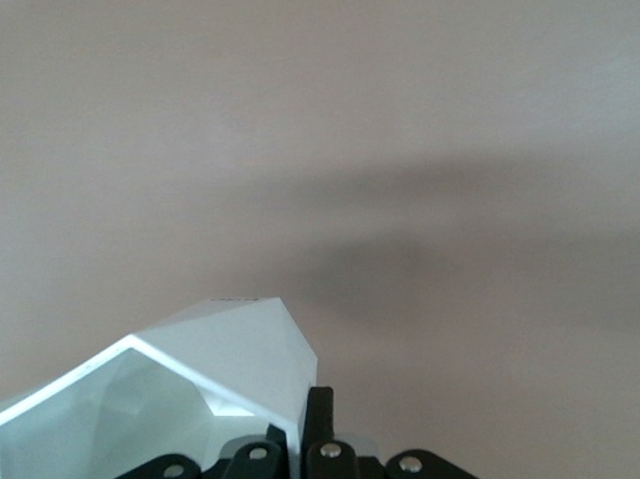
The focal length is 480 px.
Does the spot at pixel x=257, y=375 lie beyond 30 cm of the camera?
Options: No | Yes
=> No
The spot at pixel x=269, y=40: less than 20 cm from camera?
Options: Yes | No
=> No
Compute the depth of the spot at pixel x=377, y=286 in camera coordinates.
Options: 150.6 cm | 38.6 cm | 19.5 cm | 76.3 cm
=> 38.6 cm
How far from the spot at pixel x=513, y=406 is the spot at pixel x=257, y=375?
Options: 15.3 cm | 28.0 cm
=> 28.0 cm
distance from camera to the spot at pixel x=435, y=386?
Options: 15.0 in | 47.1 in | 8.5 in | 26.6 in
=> 15.0 in
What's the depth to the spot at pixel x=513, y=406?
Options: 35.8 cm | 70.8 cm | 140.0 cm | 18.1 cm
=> 35.8 cm
